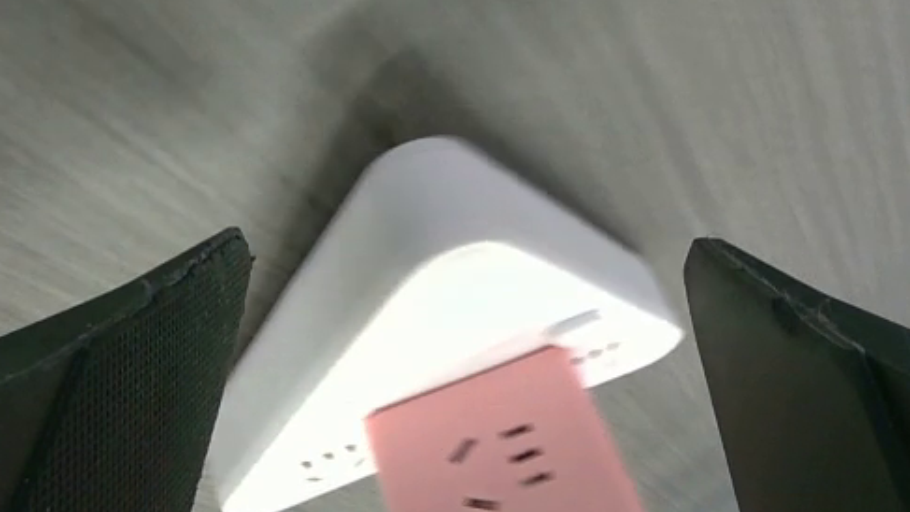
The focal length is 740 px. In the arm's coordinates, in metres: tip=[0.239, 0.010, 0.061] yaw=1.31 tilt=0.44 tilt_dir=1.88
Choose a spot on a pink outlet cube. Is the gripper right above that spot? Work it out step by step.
Pink outlet cube: pixel (511, 496)
Spot straight below the gripper: (444, 193)
Error right in the image ≈ 0.002 m
Error up in the image ≈ -0.071 m
Image right, in the arm's axes = (cos(yaw), sin(yaw)) = (cos(1.31), sin(1.31)) = (0.258, 0.966)
Image up, in the arm's axes = (-sin(yaw), cos(yaw)) = (-0.966, 0.258)
Move = error right * image right + error up * image up = 0.002 * (0.258, 0.966) + (-0.071) * (-0.966, 0.258) = (0.069, -0.016) m
Target = tip + move = (0.239, 0.010) + (0.069, -0.016) = (0.308, -0.006) m
Distance to move = sqrt(0.069^2 + (-0.016)^2) = 0.071 m
Lined up (within 0.02 m)? 0.071 >= 0.02, so no
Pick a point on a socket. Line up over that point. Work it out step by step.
Socket: pixel (447, 270)
Spot straight below the gripper: (444, 193)
Error right in the image ≈ -0.004 m
Error up in the image ≈ -0.011 m
Image right, in the arm's axes = (cos(yaw), sin(yaw)) = (cos(1.31), sin(1.31)) = (0.258, 0.966)
Image up, in the arm's axes = (-sin(yaw), cos(yaw)) = (-0.966, 0.258)
Move = error right * image right + error up * image up = -0.004 * (0.258, 0.966) + (-0.011) * (-0.966, 0.258) = (0.010, -0.007) m
Target = tip + move = (0.239, 0.010) + (0.010, -0.007) = (0.249, 0.003) m
Distance to move = sqrt(0.010^2 + (-0.007)^2) = 0.012 m
Lined up before moving (within 0.02 m)? 0.012 < 0.02, so yes
